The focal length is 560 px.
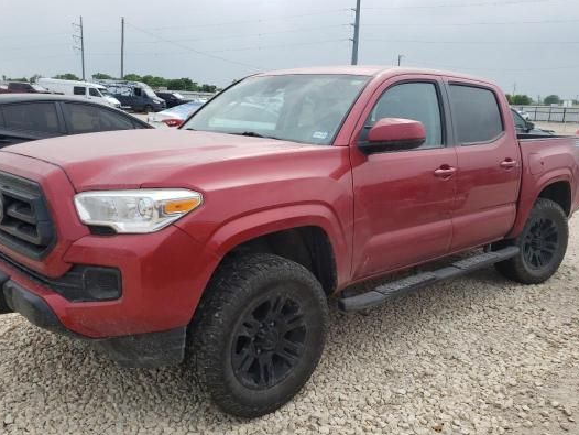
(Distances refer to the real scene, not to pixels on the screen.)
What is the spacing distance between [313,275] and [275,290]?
29cm

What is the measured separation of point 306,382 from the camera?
323 cm

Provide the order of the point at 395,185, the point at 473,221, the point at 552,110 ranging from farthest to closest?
the point at 552,110 → the point at 473,221 → the point at 395,185

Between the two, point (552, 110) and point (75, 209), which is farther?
point (552, 110)

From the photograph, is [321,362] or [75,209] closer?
[75,209]

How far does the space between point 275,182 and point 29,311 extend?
1280 millimetres

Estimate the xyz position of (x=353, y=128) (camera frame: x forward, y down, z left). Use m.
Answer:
(3.27, -0.52, -0.38)

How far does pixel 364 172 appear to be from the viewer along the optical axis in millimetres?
3238

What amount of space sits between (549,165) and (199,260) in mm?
3691

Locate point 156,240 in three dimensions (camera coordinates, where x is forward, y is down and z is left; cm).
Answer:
(239, 10, 57)

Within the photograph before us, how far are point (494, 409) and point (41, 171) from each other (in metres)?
2.70

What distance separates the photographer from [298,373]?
3.02m

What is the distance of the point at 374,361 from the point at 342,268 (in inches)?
30.9

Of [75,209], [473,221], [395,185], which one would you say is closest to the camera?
[75,209]

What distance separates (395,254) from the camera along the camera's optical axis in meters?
3.57

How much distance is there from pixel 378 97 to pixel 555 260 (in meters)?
2.90

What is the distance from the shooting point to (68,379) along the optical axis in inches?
125

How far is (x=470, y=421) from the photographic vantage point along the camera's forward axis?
9.83 feet

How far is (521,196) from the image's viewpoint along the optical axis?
4680 millimetres

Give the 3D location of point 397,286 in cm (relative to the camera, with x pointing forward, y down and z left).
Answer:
(360, 45, -70)

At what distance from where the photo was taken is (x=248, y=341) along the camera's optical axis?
2845mm

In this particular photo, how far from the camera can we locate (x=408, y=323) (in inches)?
165

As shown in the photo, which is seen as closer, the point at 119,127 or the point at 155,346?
the point at 155,346
